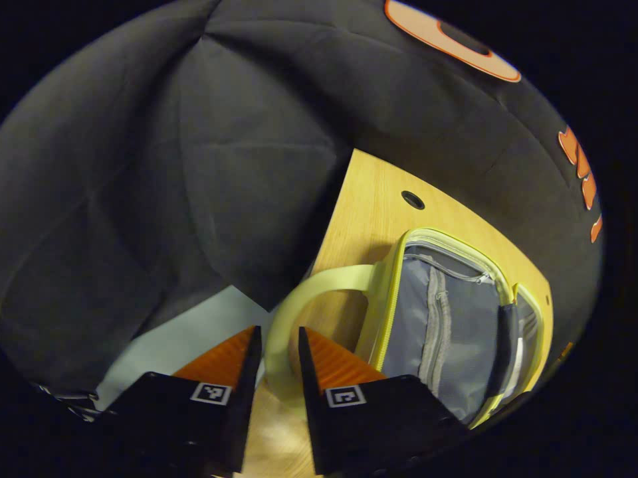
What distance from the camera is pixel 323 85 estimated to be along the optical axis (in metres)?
0.32

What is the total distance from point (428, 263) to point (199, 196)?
479 millimetres

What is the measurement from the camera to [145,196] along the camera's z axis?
0.32m

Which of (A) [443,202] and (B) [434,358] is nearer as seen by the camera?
(B) [434,358]

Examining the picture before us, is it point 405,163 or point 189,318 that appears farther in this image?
point 189,318

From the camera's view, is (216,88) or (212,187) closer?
(216,88)

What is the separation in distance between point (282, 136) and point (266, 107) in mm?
89

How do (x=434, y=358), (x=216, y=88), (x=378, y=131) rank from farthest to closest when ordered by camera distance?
(x=378, y=131)
(x=216, y=88)
(x=434, y=358)

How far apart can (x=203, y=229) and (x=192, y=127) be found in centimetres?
30.8

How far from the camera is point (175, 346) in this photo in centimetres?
59.3

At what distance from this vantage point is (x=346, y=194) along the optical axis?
33.6cm

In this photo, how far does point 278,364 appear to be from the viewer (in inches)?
4.69

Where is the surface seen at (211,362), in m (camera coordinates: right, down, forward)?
(-0.050, 0.070, 0.078)

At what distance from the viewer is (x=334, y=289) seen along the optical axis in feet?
0.56

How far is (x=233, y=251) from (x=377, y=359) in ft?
1.93

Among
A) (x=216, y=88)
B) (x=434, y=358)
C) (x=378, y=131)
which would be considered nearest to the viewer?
(x=434, y=358)

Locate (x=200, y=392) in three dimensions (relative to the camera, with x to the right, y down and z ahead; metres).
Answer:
(-0.040, 0.065, 0.050)

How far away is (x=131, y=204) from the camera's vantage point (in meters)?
0.30

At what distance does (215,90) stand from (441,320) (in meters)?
0.54

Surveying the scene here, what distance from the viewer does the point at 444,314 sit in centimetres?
18.6

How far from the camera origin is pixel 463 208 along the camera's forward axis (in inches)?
19.08

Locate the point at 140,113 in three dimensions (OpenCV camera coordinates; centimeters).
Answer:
(-29.2, -25.8, 20.5)

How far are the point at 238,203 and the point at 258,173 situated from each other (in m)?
0.10
